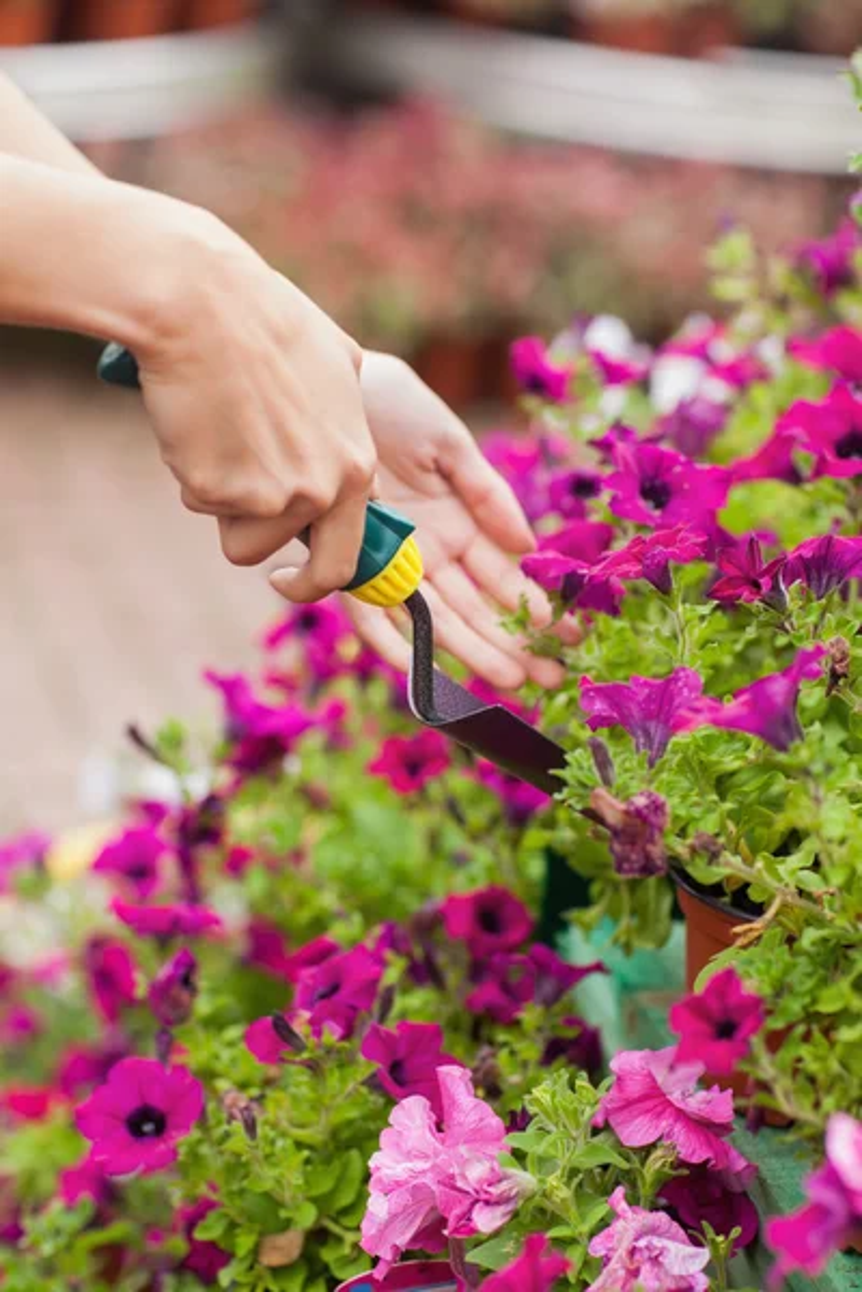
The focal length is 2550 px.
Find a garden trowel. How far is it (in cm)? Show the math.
Location: (427, 681)
Endpoints: (117, 345), (557, 789)
Apparent size = sqrt((557 - 117)^2 + (789 - 345)^2) = 625 px
Real size: about 22.7 cm
Depth = focal length * real size / apparent size = 2550 * 22.7 / 625 = 92.6 cm
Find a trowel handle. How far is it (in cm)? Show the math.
Location: (382, 524)
Endpoints: (102, 352), (416, 584)
Apparent size = sqrt((416 - 102)^2 + (584 - 352)^2) = 390 px
Real size: about 14.0 cm
Depth = focal length * real size / apparent size = 2550 * 14.0 / 390 = 91.5 cm
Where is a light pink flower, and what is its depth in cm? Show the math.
Location: (438, 1174)
Endpoints: (384, 1271), (470, 1077)
Apparent size = sqrt((470 - 384)^2 + (1271 - 1077)^2) = 212 px
Real size: about 7.2 cm
Depth = focal length * real size / apparent size = 2550 * 7.2 / 212 = 86.6 cm
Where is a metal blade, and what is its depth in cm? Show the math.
Location: (477, 715)
Endpoints: (406, 606), (557, 791)
Apparent size = sqrt((557 - 406)^2 + (791 - 606)^2) = 239 px
Real size: about 8.7 cm
Depth = focal length * real size / apparent size = 2550 * 8.7 / 239 = 92.8 cm
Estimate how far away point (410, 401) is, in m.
1.11
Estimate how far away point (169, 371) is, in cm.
84.2
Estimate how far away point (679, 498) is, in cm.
98.8
